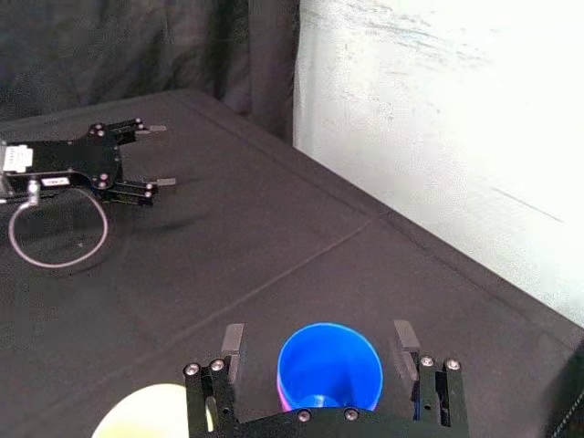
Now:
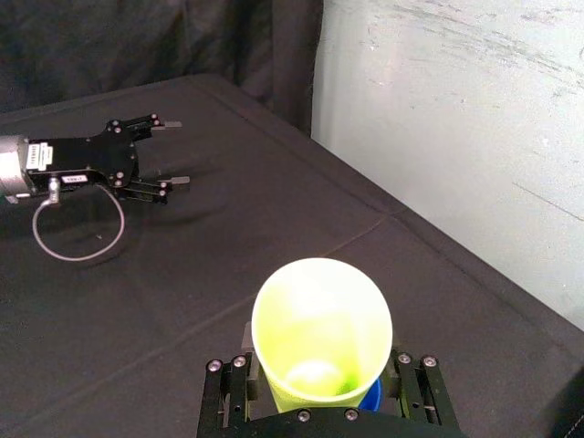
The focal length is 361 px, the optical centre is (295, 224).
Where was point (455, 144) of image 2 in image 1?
[434, 152]
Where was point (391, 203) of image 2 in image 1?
[377, 205]
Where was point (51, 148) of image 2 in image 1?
[31, 150]
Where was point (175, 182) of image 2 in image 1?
[161, 183]
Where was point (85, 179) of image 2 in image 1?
[66, 182]
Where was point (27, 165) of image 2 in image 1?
[5, 167]
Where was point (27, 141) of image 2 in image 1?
[5, 144]
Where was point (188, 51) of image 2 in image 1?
[169, 66]
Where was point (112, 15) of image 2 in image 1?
[93, 30]
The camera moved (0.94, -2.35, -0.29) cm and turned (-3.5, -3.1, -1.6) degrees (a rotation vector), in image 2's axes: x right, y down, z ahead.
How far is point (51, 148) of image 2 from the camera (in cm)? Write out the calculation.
In image 1: (31, 150)
Lens distortion: small
Corrected for the turn = (31, 150) rotated by (3.5, 3.1, 1.6) degrees = (59, 123)
Parallax in y = 123 - 148 = -25 px
Pixels from centre = 123 - 224 = -101 px
Depth = (focal length * move down - pixels from centre * move ahead) / parallax = (361 * (-2.35) - (-101) * (-0.29)) / (-25) = (-848.35 - 29.29) / (-25) = -877.64 / (-25) = 35.1 cm
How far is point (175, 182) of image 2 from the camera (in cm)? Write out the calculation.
In image 1: (161, 183)
Lens distortion: small
Corrected for the turn = (161, 183) rotated by (3.5, 3.1, 1.6) degrees = (183, 158)
Parallax in y = 158 - 182 = -24 px
Pixels from centre = 158 - 224 = -66 px
Depth = (focal length * move down - pixels from centre * move ahead) / parallax = (361 * (-2.35) - (-66) * (-0.29)) / (-24) = (-848.35 - 19.14) / (-24) = -867.49 / (-24) = 36.1 cm
